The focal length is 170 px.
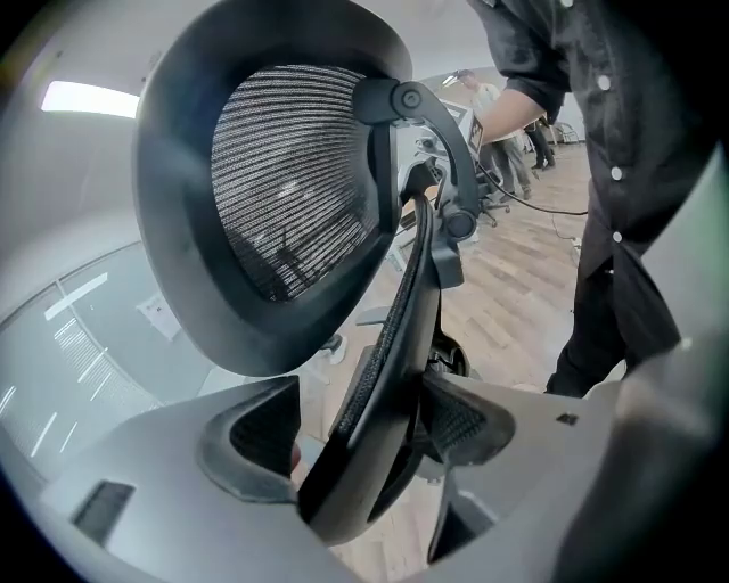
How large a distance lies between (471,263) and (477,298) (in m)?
0.47

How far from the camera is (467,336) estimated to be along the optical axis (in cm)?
103.0

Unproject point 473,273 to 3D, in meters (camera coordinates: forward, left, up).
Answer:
(1.371, -0.988, 0.160)

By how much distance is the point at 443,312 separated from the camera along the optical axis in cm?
128.3

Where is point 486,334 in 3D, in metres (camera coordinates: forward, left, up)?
(0.954, -0.808, -0.276)

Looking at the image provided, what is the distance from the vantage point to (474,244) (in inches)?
64.01

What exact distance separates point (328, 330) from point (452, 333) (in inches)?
47.95

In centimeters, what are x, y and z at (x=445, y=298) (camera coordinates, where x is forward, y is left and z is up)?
(136.6, -70.7, -6.1)

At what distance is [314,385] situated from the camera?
4.913 ft

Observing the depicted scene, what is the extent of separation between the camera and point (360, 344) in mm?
1524

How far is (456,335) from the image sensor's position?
1.09m

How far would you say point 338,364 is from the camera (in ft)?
4.96

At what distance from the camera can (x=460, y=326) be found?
3.651 feet

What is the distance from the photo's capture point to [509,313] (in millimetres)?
939
